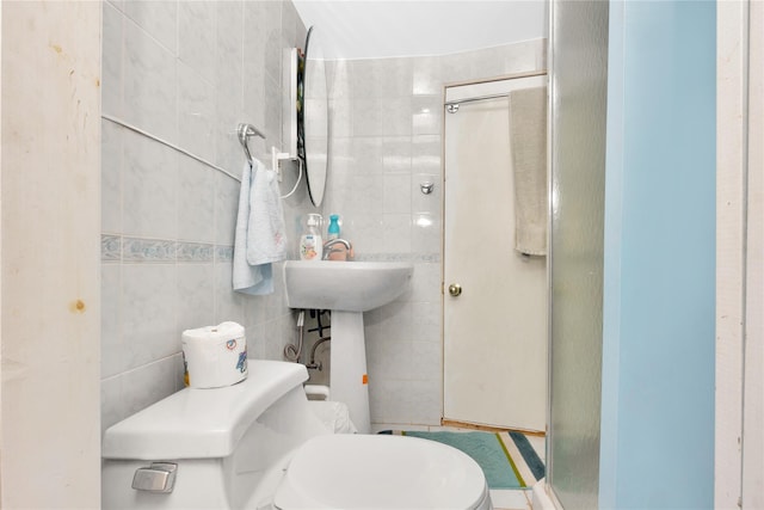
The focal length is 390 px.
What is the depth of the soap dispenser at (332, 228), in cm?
198.6
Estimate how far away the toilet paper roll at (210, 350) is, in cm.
84.5
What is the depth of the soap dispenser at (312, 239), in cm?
173.1
